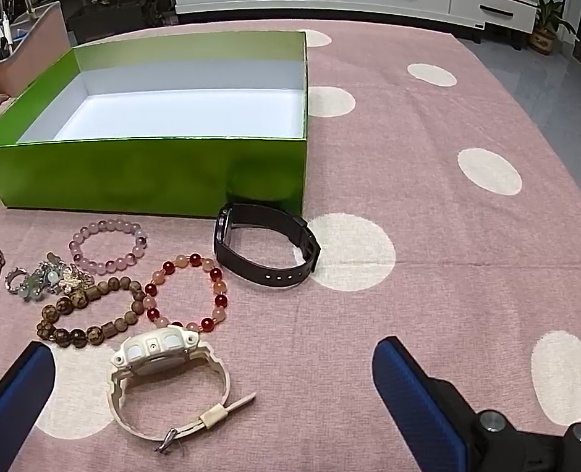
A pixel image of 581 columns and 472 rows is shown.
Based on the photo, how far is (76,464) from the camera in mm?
157

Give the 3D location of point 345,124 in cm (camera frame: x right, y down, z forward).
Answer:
(5.7, -11.0, 36.8)

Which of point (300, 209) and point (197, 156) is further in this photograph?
point (300, 209)

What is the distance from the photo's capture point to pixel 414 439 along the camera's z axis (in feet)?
0.284

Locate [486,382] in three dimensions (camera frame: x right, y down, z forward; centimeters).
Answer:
(12.6, 8.9, 20.2)

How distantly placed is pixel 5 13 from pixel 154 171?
0.488 metres

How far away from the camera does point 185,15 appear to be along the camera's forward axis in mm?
1672

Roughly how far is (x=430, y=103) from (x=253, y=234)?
282 millimetres

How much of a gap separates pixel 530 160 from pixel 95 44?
0.504 metres

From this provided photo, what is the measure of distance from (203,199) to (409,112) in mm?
256

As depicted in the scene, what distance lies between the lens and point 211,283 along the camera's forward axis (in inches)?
9.59

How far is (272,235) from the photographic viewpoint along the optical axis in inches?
10.72

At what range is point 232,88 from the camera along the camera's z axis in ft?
1.332

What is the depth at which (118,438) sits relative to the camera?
0.172 m

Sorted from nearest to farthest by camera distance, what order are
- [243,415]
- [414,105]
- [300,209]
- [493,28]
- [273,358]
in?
[243,415], [273,358], [300,209], [414,105], [493,28]

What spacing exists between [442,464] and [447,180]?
0.288 metres

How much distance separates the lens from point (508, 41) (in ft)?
6.000

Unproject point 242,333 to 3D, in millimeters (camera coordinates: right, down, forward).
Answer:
(-27, 59, 221)

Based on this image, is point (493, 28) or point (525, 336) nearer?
point (525, 336)

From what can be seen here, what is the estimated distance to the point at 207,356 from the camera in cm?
19.1

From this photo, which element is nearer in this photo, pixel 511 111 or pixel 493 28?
pixel 511 111

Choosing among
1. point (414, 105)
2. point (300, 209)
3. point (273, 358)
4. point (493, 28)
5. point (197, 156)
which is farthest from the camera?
point (493, 28)
